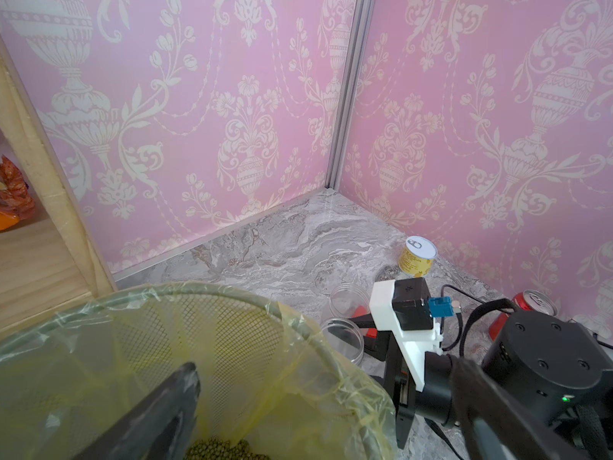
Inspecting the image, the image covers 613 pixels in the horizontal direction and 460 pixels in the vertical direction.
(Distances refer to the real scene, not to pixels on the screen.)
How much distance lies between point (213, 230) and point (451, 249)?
2.111 ft

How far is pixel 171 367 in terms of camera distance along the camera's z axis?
9.01 inches

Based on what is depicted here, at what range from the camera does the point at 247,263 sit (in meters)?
0.588

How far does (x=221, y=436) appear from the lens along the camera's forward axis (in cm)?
31.5

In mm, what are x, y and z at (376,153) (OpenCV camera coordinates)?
(218, -219, 774)

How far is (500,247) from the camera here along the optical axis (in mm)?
607

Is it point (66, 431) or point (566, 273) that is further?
point (566, 273)

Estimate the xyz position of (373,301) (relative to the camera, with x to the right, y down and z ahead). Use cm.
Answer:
(5.7, 5.6, 21.3)

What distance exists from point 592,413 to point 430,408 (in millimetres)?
119

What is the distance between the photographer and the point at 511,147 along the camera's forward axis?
1.717 ft

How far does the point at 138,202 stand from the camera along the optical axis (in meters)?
0.520

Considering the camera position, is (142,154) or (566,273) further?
(566,273)

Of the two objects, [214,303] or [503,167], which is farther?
[503,167]

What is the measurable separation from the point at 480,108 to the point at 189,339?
672 millimetres

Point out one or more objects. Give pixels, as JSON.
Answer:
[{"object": "red can", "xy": [535, 303]}]

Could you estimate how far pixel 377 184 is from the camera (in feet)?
2.652

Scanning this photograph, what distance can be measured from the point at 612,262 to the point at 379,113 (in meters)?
0.604

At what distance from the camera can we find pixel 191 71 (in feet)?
1.547
